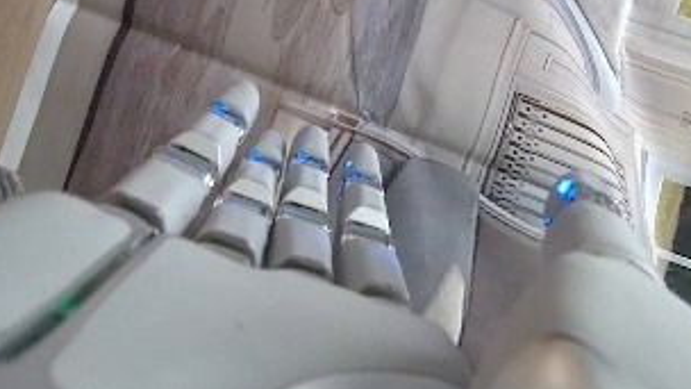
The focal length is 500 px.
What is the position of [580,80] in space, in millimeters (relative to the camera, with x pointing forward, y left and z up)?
(490, -240, 108)

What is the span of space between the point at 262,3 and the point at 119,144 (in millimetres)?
164

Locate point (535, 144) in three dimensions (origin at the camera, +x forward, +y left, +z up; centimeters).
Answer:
(47.4, -18.5, 4.6)

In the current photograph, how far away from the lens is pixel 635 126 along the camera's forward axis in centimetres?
61.4

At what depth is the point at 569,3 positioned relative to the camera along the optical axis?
0.524 meters

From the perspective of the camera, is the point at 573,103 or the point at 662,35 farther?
the point at 662,35

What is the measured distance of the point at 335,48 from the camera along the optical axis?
44.8 centimetres

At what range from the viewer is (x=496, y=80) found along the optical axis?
462 millimetres

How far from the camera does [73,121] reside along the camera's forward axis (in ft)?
1.414

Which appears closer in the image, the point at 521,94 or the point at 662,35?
the point at 521,94

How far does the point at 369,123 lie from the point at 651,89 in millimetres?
408

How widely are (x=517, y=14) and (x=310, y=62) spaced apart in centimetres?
20.3

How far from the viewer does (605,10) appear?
1.905ft

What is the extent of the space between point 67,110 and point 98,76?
36 millimetres

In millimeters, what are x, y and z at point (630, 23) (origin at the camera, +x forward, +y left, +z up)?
(617, -372, 206)

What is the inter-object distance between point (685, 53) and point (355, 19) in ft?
1.500

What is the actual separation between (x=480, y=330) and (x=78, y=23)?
17.57 inches

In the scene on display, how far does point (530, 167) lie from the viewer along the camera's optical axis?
477 millimetres

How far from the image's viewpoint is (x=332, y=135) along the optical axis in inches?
17.96

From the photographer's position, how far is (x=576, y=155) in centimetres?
48.1
